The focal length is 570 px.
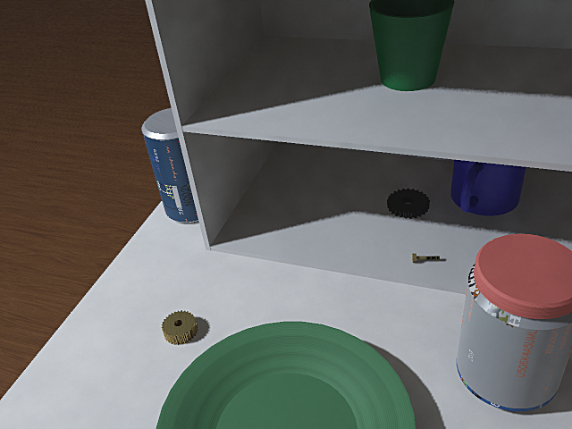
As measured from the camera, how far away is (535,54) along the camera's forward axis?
0.587m

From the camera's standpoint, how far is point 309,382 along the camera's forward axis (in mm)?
485

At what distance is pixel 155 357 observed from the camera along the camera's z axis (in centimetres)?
52.7

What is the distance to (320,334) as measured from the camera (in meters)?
0.506

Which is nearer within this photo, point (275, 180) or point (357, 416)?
point (357, 416)

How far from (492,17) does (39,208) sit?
167.9 centimetres

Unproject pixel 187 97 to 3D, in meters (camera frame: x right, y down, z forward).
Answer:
(-0.093, -0.110, 0.542)

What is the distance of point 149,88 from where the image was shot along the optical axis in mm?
2554

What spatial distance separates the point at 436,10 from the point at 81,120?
209.3 centimetres

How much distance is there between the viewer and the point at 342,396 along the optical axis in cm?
47.2

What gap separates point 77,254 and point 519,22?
1.442 metres

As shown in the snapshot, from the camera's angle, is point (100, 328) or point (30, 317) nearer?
point (100, 328)

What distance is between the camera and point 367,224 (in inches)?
25.08

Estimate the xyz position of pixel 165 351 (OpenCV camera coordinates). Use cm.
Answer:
(-11.1, 12.7, 53.1)

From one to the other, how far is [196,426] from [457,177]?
37.7cm

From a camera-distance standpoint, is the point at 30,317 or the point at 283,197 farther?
the point at 30,317

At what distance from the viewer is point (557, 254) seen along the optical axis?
0.411 meters
